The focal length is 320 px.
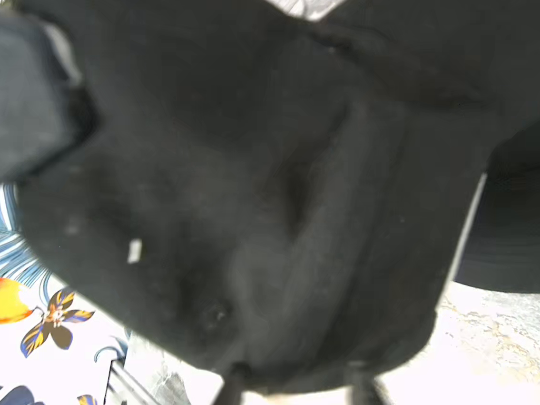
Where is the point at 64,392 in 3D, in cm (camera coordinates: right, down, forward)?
(-38.4, 33.6, 65.1)

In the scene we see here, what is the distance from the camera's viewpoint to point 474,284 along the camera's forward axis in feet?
0.79

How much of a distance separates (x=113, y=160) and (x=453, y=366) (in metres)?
0.28

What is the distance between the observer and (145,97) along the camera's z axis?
0.230 ft

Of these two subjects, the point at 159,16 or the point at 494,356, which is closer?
the point at 159,16

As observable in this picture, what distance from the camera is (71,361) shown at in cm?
65.8

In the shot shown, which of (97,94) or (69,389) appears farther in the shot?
(69,389)

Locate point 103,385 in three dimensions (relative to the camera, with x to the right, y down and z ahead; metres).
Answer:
(-0.333, 0.347, 0.691)

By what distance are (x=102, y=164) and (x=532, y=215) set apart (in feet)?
0.91

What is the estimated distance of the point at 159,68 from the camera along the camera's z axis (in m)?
0.07

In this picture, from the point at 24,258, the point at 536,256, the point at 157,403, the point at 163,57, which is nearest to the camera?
the point at 163,57

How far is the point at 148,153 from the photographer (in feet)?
0.24

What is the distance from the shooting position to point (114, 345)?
70.5 cm

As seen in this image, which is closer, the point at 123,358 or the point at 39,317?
the point at 39,317

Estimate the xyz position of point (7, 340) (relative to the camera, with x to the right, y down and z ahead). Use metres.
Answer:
(-0.450, 0.223, 0.602)

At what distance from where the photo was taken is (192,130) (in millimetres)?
72

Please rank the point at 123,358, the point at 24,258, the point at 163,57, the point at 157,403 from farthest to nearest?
1. the point at 123,358
2. the point at 24,258
3. the point at 157,403
4. the point at 163,57

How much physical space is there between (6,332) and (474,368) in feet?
2.35

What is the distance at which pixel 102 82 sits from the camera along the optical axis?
0.07m

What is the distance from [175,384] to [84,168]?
0.53m

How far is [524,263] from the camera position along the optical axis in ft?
0.72

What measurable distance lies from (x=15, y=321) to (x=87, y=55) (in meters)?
0.71

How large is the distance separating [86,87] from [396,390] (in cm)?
30.5
